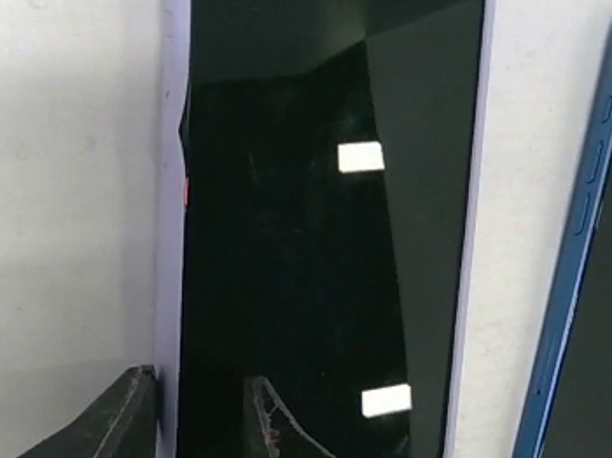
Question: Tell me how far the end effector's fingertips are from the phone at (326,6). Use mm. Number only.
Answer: 86

